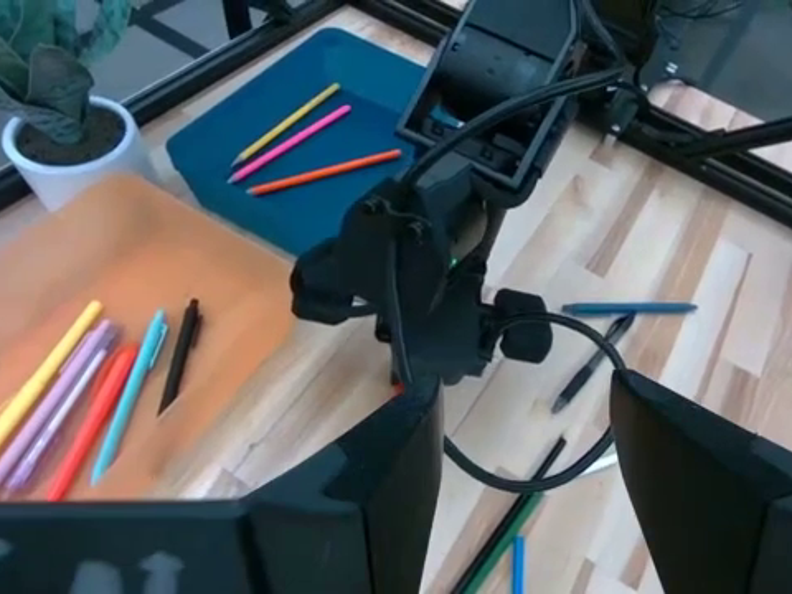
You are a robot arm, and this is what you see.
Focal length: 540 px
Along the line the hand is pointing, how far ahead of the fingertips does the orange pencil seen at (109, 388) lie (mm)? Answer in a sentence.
Counting only the direction the gripper points, the orange pencil seen at (109, 388) is ahead of the jaw tips by 253 mm.

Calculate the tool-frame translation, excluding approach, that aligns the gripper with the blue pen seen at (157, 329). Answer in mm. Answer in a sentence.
The sideways and vertical offset from the gripper's axis to the blue pen seen at (157, 329) is 269 mm left and 112 mm down.

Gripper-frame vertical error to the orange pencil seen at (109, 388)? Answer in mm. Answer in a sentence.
For the arm to point straight at the orange pencil seen at (109, 388), its up/down shift in the gripper's frame is 140 mm down.

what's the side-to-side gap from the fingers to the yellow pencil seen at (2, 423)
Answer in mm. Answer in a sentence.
In the left-right direction, the yellow pencil seen at (2, 423) is displaced from the claw by 343 mm left.

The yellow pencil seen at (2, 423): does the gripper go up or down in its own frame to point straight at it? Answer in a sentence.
For pointing at the yellow pencil seen at (2, 423), the required vertical shift in the gripper's own frame is down.

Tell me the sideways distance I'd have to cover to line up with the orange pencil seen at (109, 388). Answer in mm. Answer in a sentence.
The side-to-side move that centers the gripper on the orange pencil seen at (109, 388) is 285 mm left.

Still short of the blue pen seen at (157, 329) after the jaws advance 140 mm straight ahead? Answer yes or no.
yes

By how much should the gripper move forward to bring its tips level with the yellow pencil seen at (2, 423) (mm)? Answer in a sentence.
The forward distance from the fingertips along the gripper's axis to the yellow pencil seen at (2, 423) is 222 mm.

